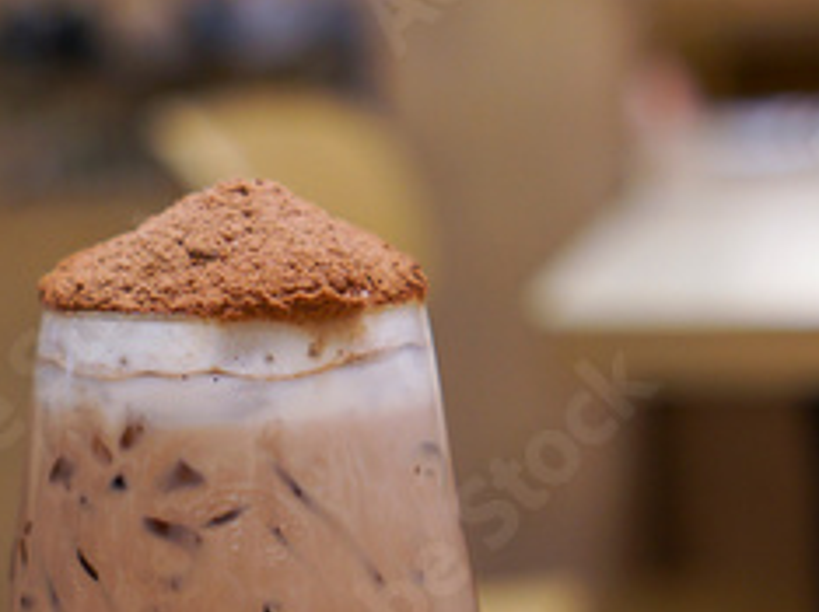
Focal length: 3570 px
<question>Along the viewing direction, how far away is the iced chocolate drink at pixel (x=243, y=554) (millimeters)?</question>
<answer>688 millimeters.</answer>
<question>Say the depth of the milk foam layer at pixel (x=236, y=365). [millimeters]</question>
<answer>687 millimeters.</answer>
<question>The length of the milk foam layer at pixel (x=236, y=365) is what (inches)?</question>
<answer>3.0 inches.</answer>
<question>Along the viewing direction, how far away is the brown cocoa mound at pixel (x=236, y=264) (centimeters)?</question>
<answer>68.8 centimeters.</answer>
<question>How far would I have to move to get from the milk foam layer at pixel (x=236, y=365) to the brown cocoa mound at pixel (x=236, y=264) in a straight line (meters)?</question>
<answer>0.020 meters.</answer>
